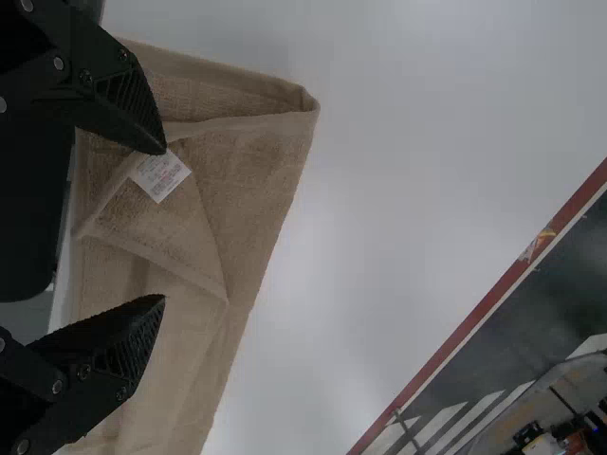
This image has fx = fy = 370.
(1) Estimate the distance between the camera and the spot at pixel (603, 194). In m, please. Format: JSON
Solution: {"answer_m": 2.60}
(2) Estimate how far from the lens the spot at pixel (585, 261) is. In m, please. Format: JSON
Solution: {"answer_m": 3.29}
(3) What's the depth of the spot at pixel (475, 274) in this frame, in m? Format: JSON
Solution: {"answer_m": 0.55}
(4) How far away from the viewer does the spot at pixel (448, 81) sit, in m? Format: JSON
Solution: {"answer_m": 0.31}
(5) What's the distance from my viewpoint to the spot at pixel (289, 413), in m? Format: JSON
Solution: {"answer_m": 0.58}
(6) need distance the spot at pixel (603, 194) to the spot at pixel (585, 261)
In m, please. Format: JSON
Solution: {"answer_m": 0.96}
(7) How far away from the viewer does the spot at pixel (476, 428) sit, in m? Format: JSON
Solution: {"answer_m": 5.91}
